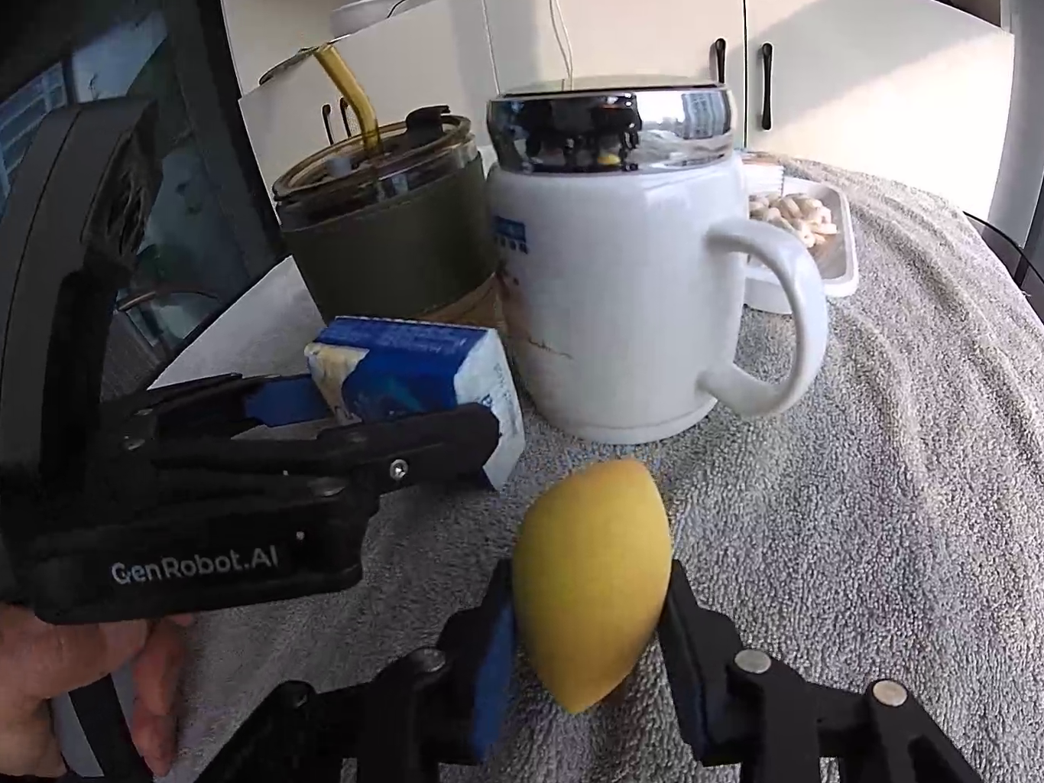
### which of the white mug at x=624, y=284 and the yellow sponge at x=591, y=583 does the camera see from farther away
My answer is the white mug.

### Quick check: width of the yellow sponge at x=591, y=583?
My estimate is 3.4 cm.

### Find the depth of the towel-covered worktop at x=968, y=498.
13.8 cm or so.

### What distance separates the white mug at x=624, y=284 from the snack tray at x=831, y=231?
Roughly 18.7 cm in a straight line.

